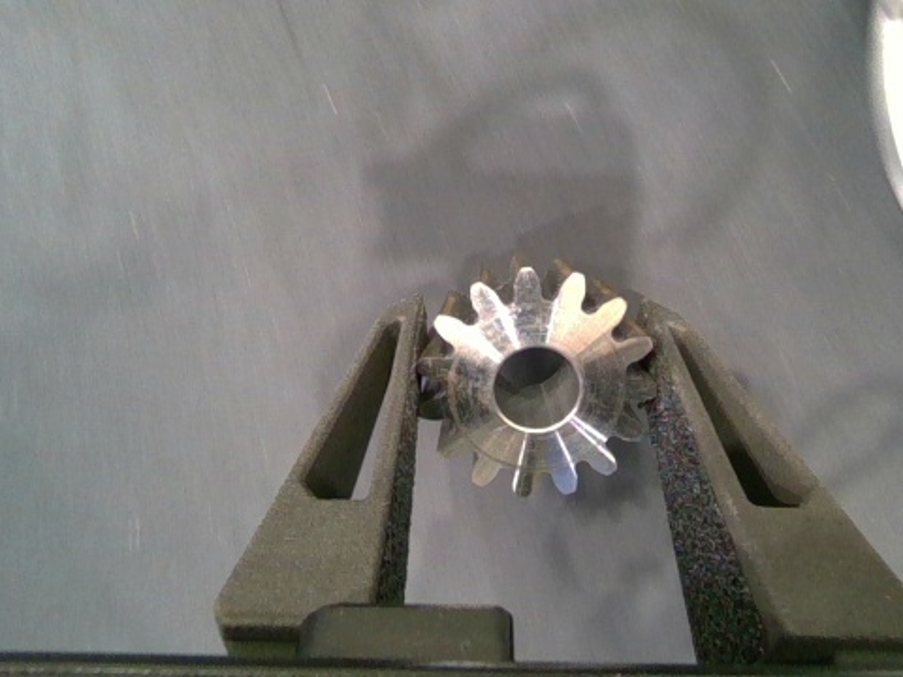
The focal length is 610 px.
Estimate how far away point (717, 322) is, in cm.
15.0
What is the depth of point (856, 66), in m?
0.14
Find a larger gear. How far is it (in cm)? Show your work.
Pixel: (538, 388)
Edges: (444, 380), (629, 380)
Size in the image = 629 - 444 = 185 px
Physical size ~ 3.2 cm
Depth = focal length * physical size / size in the image = 610 * 3.2 / 185 = 10.6 cm
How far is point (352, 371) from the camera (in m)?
0.10
